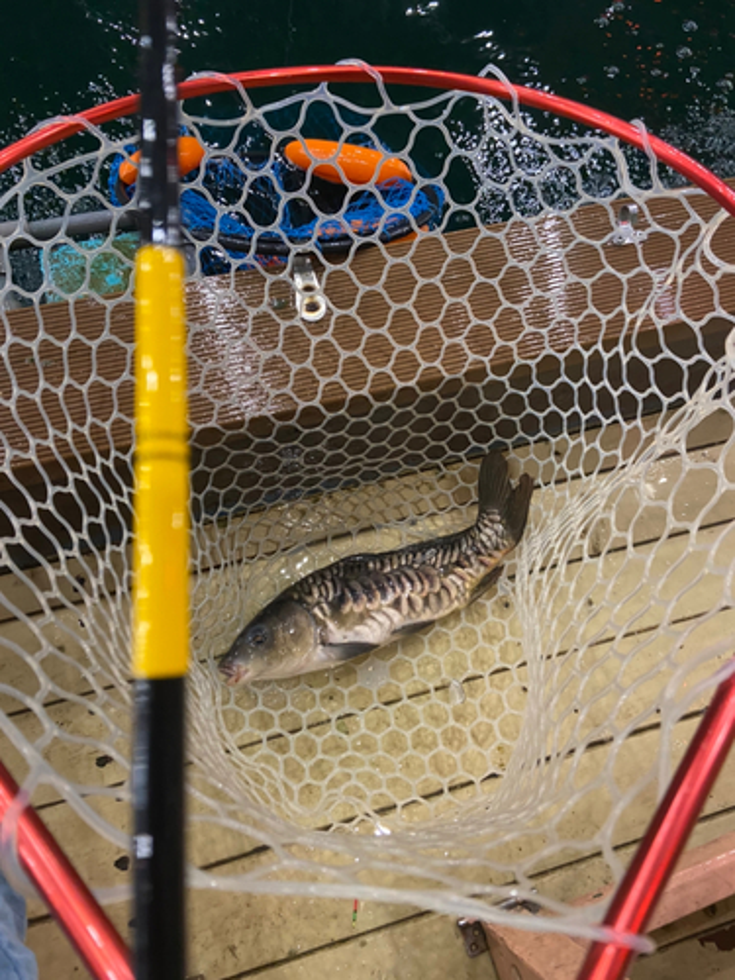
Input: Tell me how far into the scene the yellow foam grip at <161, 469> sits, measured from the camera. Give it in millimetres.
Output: About 423 millimetres.
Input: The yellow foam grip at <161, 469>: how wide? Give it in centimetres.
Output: Looks like 2.6 centimetres.
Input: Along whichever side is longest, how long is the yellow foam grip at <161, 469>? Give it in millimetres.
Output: That's around 240 millimetres.
